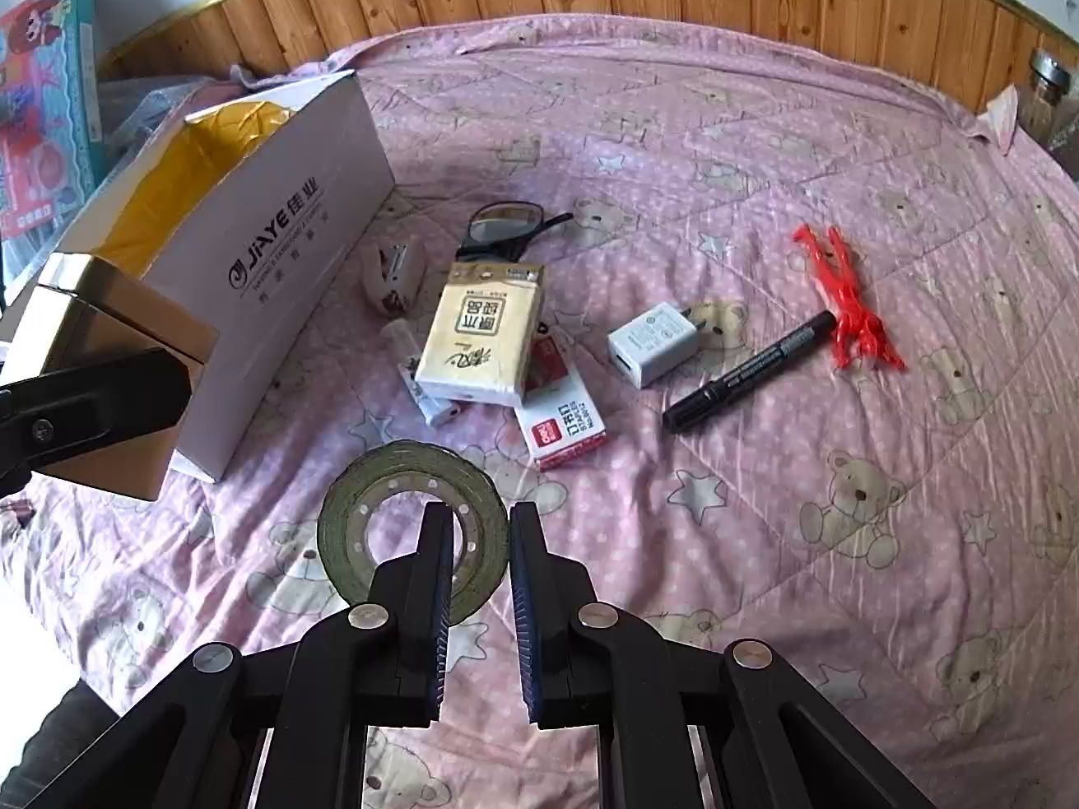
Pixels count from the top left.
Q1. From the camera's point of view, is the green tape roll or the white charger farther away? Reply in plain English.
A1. In terms of distance to the camera, between the white charger and the green tape roll the larger belongs to the white charger.

